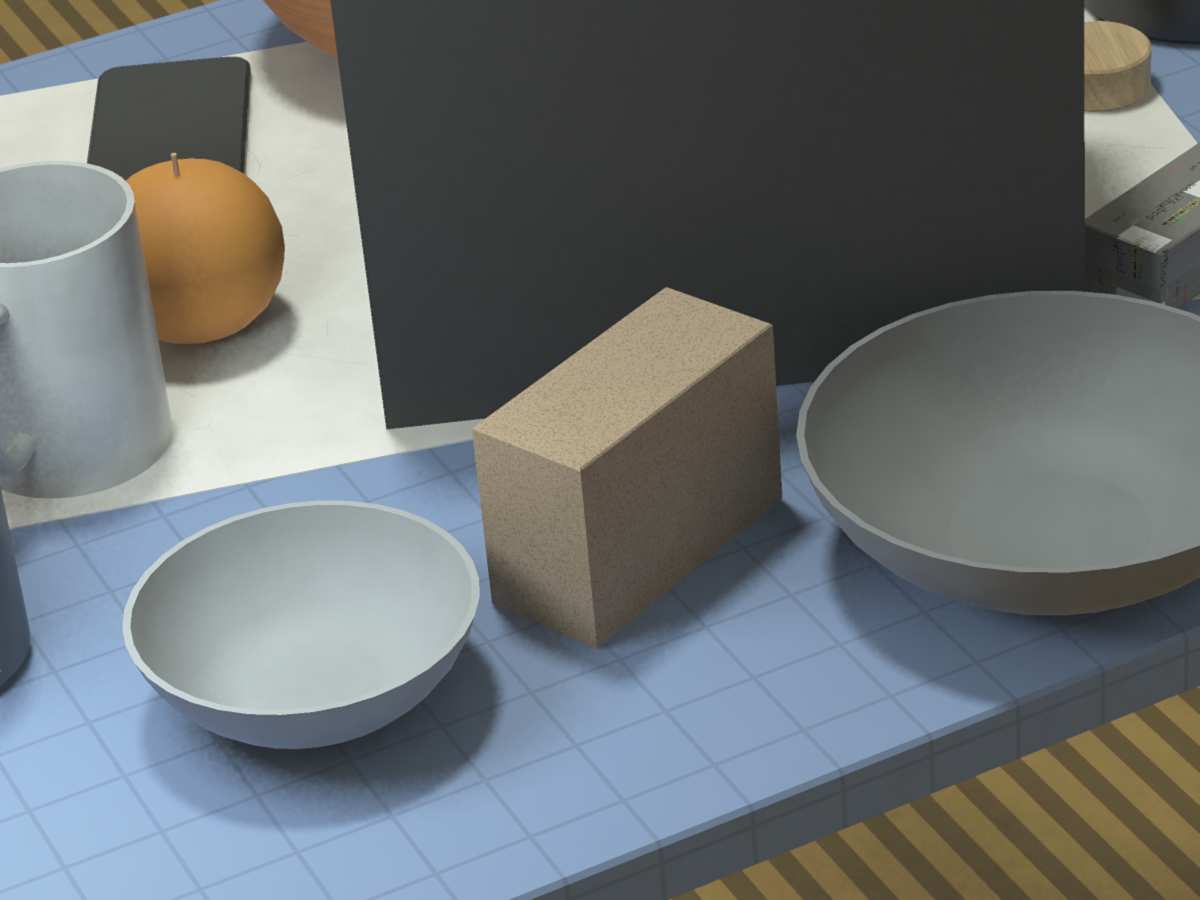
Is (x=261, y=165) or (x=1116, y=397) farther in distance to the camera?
(x=261, y=165)

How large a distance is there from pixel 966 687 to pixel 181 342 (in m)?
0.417

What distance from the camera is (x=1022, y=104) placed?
1.489 metres

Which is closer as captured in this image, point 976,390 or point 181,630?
point 181,630

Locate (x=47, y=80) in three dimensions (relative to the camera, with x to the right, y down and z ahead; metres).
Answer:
(-0.278, -0.186, 1.839)

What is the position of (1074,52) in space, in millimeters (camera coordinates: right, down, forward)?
(192, -161, 1478)

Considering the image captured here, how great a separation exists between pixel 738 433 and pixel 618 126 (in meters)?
0.138

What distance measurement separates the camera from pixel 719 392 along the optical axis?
1423 millimetres

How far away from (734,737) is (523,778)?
0.264 ft

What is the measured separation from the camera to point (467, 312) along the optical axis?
1.521 meters

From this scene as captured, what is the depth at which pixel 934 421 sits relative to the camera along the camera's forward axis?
1491mm

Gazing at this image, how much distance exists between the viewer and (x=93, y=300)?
148.1 centimetres

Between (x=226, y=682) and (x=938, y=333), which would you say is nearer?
(x=226, y=682)

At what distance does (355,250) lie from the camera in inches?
65.95

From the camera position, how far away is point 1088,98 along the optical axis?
1725mm

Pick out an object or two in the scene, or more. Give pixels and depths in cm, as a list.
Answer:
- bowl (303, 621): 143.0 cm

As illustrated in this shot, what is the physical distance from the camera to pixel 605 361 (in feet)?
4.674

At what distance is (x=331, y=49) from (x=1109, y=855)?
1.100 meters
